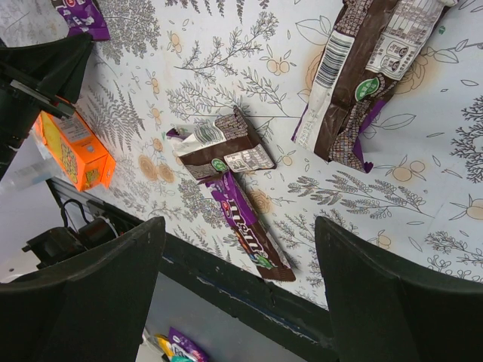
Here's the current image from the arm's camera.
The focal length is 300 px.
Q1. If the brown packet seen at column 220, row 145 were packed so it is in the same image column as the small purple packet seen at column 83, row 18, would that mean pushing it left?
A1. yes

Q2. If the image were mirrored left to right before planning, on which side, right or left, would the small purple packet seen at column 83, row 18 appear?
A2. right

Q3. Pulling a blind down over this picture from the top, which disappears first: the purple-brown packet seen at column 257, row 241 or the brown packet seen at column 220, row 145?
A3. the brown packet

